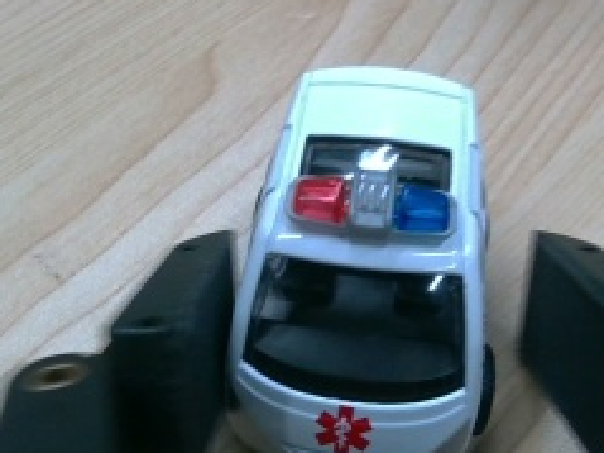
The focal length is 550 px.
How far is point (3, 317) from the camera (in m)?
0.108
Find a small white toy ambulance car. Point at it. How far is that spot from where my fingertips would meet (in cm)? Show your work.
Where the fingertips would meet: pixel (373, 271), depth ~ 10.8 cm
Small white toy ambulance car: pixel (362, 360), depth ~ 7.8 cm
Forward = object depth - fingertip depth = 7.8 - 10.8 = -3.0 cm
Right of the fingertips ~ -0.3 cm
Down from the fingertips ~ 1.4 cm
Total distance = sqrt(forward**2 + right**2 + down**2) = sqrt((-3.0)**2 + (-0.3)**2 + 1.4**2) = 3.3 cm
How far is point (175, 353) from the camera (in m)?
0.067
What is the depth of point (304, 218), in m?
0.082
